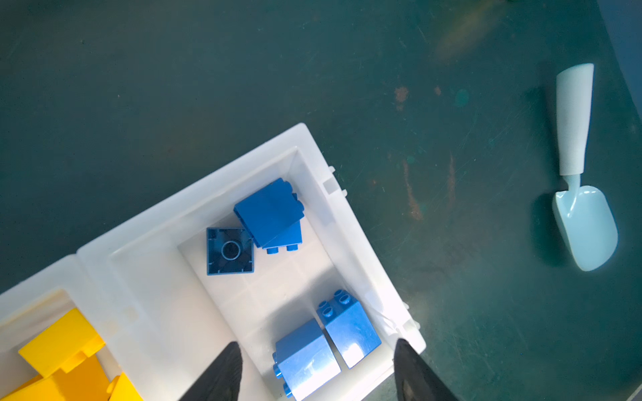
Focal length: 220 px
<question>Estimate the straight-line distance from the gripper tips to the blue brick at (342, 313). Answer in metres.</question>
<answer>0.079</answer>
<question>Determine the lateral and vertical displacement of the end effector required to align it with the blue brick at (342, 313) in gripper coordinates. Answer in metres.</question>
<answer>0.020 to the right, 0.049 down</answer>
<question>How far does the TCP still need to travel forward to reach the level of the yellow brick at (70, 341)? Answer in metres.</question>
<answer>0.023</answer>
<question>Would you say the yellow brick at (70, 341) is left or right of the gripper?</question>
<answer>left</answer>
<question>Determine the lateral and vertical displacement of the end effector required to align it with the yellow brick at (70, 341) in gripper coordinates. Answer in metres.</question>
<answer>0.137 to the left, 0.027 down</answer>
